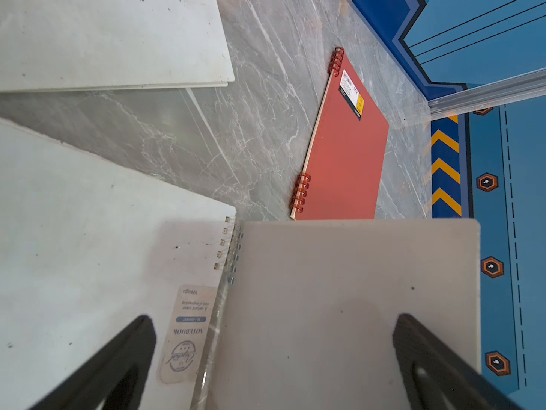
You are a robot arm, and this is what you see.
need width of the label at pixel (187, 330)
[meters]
About 0.032 m
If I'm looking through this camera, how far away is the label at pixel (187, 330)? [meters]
About 0.197 m
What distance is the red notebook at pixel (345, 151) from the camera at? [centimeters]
About 37.5 cm
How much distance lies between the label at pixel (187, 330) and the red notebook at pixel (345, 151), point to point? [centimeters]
About 29.2 cm
